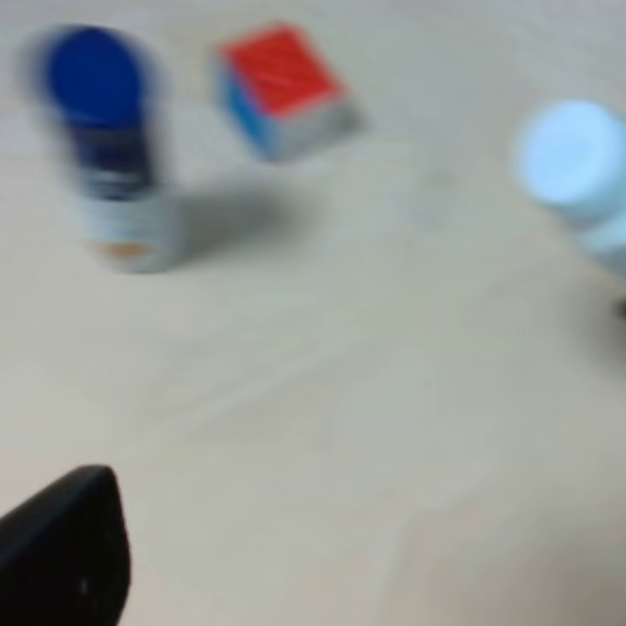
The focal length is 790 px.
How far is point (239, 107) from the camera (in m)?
0.49
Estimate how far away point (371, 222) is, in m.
0.51
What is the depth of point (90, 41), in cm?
32.2
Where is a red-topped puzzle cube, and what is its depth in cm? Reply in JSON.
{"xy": [288, 103], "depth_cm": 47.0}
